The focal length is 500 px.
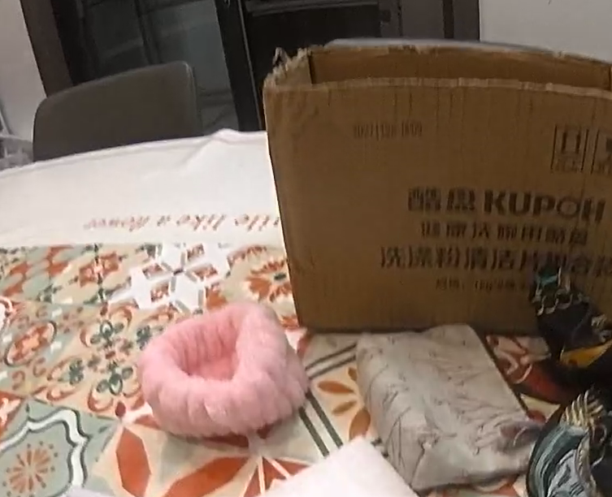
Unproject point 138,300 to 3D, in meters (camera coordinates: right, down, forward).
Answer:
(-0.130, 0.035, 0.375)

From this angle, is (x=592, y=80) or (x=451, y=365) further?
(x=592, y=80)

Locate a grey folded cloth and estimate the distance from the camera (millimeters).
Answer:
(437,416), 214 millimeters

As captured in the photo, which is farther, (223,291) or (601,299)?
(223,291)

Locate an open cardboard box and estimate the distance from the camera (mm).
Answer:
(486, 196), 238 mm

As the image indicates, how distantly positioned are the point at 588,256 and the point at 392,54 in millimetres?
196

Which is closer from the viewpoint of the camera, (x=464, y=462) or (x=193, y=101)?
(x=464, y=462)

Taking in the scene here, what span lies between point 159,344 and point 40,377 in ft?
0.469

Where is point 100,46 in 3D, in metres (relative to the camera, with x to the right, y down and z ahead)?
(-0.785, -0.839, 1.748)

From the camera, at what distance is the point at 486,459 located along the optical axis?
0.648ft

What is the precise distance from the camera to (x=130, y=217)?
1.701 feet

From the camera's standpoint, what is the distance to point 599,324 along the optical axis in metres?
0.213

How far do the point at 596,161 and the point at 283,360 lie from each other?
0.603 feet

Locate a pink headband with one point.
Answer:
(222,371)

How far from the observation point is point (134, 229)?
0.489 metres

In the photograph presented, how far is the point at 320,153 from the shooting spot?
0.797 ft

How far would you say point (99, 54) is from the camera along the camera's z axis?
1.773 m

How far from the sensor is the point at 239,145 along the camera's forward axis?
0.656 metres

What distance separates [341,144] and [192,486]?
0.597 ft

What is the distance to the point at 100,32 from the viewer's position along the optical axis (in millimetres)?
1712
